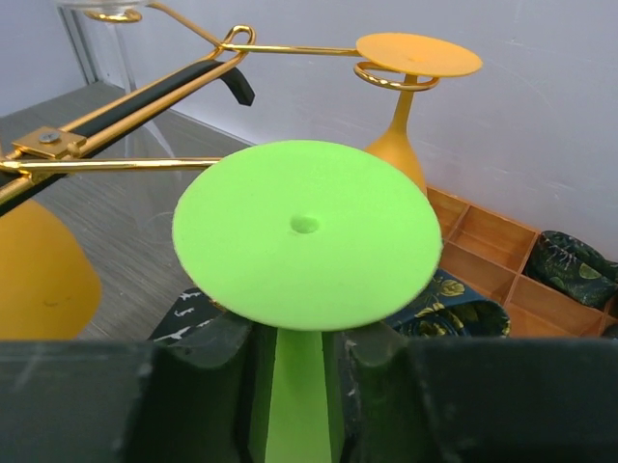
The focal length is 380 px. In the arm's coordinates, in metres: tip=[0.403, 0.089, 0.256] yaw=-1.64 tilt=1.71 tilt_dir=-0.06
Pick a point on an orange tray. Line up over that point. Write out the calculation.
Orange tray: at (483, 241)
Going straight down, the gripper lands at: (298, 281)
Gap right in the picture ≈ 0.253 m
Gap up in the picture ≈ 0.263 m
Picture right, in the arm's axes = (cos(yaw), sin(yaw)) = (cos(-1.64), sin(-1.64)) = (-0.069, -0.998)
Picture up, in the arm's axes = (-sin(yaw), cos(yaw)) = (0.998, -0.069)
Move = gap right · picture right + gap up · picture up = 0.253 · (-0.069, -0.998) + 0.263 · (0.998, -0.069) = (0.245, -0.271) m
New position = tip + move = (0.403, 0.089) + (0.245, -0.271) = (0.648, -0.182) m
Length of the move = √(0.245² + (-0.271)²) = 0.365 m
Lined up before moving (within 0.02 m)? 0.365 ≥ 0.02, so no
